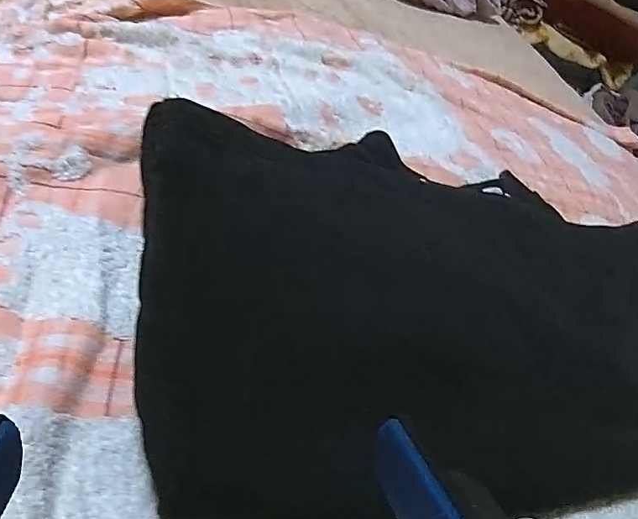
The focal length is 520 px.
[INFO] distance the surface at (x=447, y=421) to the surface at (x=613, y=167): 0.587 metres
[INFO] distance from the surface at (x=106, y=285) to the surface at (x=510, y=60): 0.850 metres
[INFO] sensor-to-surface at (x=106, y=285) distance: 0.222 metres
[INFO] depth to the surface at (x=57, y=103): 0.316 metres
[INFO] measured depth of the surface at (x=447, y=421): 0.213 metres
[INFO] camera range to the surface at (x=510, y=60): 0.840 metres
